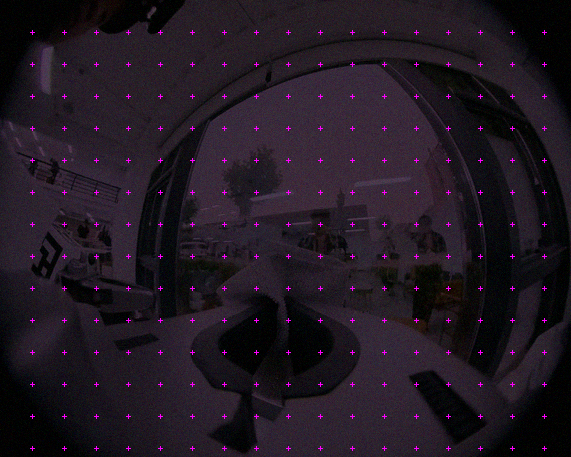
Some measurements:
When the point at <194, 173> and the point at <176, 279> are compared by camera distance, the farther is the point at <194, 173>.
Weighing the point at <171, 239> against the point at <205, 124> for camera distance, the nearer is the point at <171, 239>.
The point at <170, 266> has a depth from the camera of 746 millimetres.
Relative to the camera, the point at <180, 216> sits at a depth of 853 millimetres.
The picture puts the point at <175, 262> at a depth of 790 millimetres.
